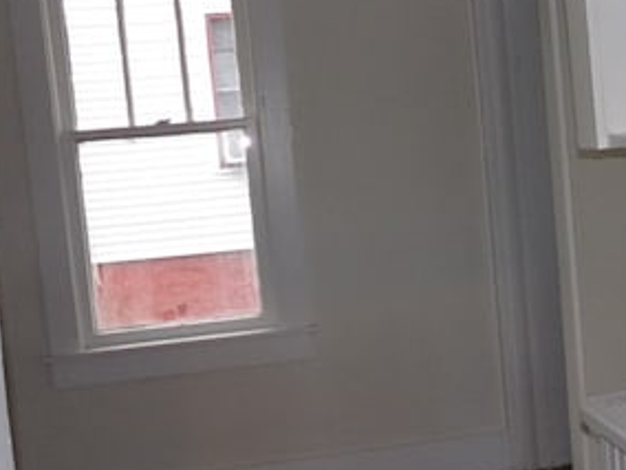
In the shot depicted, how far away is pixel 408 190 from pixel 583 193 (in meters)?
1.13

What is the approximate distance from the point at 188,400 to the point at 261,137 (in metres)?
1.11

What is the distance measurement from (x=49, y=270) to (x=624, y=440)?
2.68 m

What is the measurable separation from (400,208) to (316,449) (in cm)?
107

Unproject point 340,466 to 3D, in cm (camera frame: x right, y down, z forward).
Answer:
(12, 97, 404)

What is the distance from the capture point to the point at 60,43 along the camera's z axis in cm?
386

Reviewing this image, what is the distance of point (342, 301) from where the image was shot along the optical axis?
3979 millimetres

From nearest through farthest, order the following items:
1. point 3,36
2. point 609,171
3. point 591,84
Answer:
point 591,84, point 609,171, point 3,36

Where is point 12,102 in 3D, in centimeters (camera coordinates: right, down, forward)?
(-113, -51, 382)

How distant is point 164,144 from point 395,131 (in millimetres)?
933

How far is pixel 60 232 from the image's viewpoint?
3.87 metres

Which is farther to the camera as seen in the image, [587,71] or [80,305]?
[80,305]

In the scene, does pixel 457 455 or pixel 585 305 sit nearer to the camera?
pixel 585 305

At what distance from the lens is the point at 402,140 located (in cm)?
394

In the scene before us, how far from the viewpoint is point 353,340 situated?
400cm

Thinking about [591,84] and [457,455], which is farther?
[457,455]

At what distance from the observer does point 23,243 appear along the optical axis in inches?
152

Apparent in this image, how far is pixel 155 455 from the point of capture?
4.01 m

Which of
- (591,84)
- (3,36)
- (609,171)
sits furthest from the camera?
(3,36)

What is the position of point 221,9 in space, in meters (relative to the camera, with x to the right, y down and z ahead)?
(-0.36, -0.91, 3.89)

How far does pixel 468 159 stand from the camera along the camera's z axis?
13.0 ft

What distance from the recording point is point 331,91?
390cm

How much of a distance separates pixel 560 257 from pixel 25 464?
7.50 ft
